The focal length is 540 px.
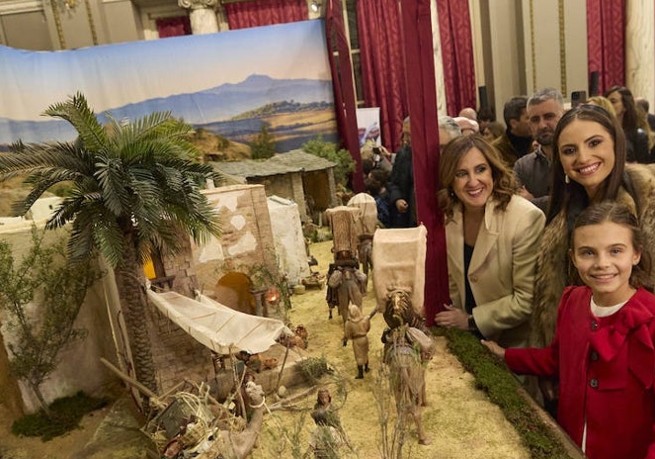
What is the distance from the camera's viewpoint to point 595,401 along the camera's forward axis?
337 centimetres

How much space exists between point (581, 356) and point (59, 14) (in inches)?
618

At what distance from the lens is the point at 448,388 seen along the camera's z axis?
5045 mm

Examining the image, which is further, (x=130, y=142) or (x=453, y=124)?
(x=453, y=124)

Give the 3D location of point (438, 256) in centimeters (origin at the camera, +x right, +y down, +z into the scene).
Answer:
(119, 32, 597)

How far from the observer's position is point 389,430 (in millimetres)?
4691

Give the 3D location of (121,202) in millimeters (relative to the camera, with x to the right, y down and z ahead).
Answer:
(-2060, -254, 5273)

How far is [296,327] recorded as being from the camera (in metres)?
7.12

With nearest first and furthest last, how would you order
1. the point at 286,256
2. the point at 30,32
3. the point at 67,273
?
the point at 67,273 < the point at 286,256 < the point at 30,32

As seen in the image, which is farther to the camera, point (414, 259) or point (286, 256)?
point (286, 256)

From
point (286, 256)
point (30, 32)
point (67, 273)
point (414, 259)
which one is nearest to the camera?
point (414, 259)

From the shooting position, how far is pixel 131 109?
49.9 ft

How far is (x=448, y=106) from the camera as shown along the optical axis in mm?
17390

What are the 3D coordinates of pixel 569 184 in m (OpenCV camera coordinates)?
(1.74, -0.30, 4.10)

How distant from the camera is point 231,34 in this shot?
15.5m

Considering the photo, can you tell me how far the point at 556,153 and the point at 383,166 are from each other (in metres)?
10.8

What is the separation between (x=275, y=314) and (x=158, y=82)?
10037 millimetres

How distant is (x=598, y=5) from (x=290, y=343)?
53.4 feet

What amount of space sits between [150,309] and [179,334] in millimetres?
467

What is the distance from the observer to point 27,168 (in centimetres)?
529

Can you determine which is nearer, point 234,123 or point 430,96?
point 430,96

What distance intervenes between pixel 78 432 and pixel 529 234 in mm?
5595

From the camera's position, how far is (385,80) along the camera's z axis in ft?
56.7
